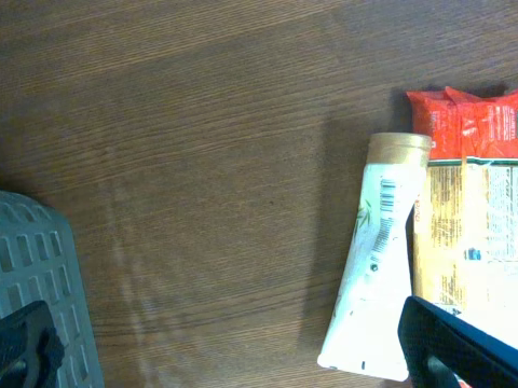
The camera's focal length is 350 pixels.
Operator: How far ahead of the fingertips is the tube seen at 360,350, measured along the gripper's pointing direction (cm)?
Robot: 14.6 cm
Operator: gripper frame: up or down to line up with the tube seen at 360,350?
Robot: down
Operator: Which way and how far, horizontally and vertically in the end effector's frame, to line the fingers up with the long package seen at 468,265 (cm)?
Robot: 19.8 cm to the right, 10.6 cm down
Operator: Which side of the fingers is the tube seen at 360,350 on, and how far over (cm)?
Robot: 11.7 cm to the right
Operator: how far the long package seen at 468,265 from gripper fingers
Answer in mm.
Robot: 276 mm
